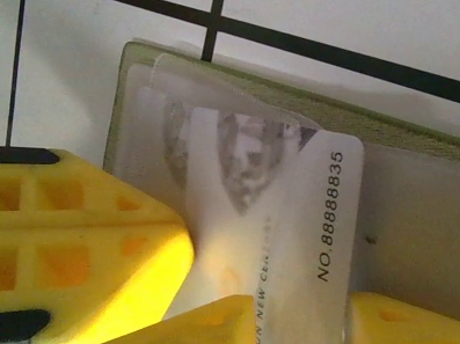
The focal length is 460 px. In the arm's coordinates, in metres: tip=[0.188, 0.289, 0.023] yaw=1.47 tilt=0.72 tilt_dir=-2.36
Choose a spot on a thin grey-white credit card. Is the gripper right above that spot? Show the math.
Thin grey-white credit card: at (291, 224)
Going straight down, the gripper lands at: (300, 317)
Offset right in the picture ≈ -0.001 m
Offset up in the picture ≈ 0.019 m
Picture right, in the arm's axes = (cos(yaw), sin(yaw)) = (cos(1.47), sin(1.47)) = (0.101, 0.995)
Picture up, in the arm's axes = (-sin(yaw), cos(yaw)) = (-0.995, 0.101)
Move = offset right · picture right + offset up · picture up = -0.001 · (0.101, 0.995) + 0.019 · (-0.995, 0.101) = (-0.019, 0.001) m
Goal = tip + move = (0.188, 0.289) + (-0.019, 0.001) = (0.169, 0.290) m
Length of the move = √((-0.019)² + 0.001²) = 0.019 m
Lined up (within 0.02 m)? 0.019 < 0.02, so yes
